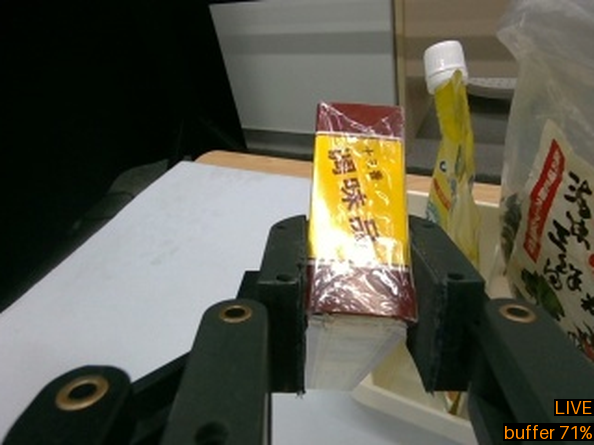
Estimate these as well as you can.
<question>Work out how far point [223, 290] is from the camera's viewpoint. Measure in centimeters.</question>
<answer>39.9</answer>
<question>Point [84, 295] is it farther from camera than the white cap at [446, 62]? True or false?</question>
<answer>True</answer>
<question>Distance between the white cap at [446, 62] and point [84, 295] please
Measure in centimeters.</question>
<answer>41.0</answer>
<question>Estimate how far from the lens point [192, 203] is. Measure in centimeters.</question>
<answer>52.4</answer>
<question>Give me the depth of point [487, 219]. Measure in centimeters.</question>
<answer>28.9</answer>
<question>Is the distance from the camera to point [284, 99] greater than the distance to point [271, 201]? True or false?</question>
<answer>True</answer>
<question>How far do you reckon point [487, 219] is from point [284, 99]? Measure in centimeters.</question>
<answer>142.2</answer>
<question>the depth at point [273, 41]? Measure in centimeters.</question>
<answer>147.2</answer>
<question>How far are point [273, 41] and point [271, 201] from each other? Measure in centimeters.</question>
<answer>116.8</answer>
